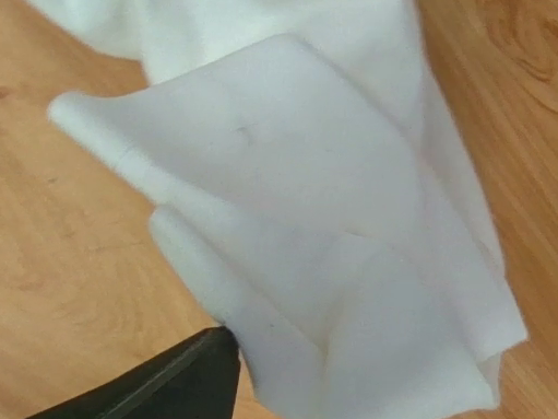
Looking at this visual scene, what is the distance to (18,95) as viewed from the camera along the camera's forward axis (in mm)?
253

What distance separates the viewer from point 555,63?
27.0 centimetres

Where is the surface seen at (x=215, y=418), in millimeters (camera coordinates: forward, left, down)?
(140, 12, 41)

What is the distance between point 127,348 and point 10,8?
124 millimetres

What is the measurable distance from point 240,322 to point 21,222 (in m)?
0.13

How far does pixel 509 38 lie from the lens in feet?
0.87

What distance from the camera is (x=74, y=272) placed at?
27.3 centimetres

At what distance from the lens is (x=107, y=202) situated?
267mm

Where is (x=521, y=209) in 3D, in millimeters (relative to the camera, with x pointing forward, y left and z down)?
(286, -103, 0)

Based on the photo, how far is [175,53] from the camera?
21.3 centimetres

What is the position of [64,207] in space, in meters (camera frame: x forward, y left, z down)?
(0.266, 0.072, 0.000)

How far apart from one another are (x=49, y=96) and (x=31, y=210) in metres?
0.04

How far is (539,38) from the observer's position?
0.27 metres

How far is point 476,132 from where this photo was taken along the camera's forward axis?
27.3 cm

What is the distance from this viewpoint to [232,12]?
206 millimetres

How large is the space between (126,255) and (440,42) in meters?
0.14
